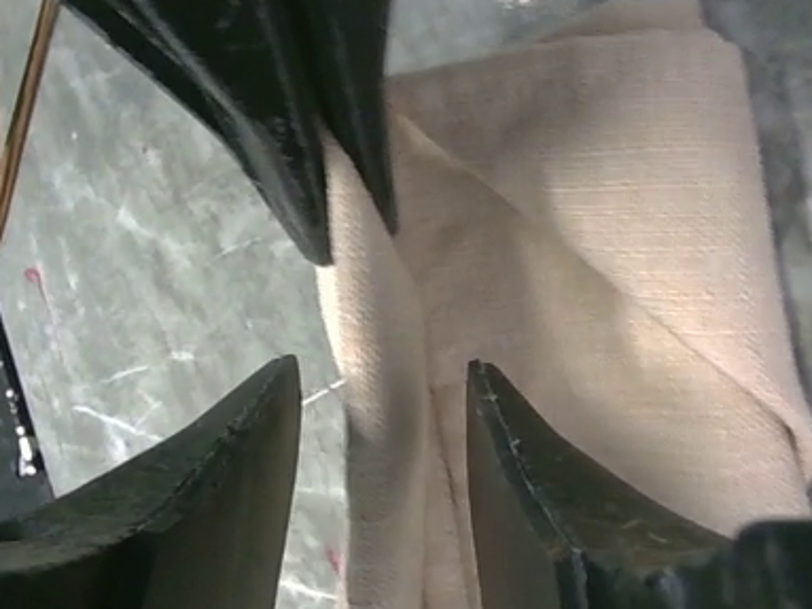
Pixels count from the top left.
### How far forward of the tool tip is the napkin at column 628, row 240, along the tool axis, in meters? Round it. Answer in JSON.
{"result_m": 0.02}

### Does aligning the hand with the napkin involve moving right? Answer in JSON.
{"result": true}

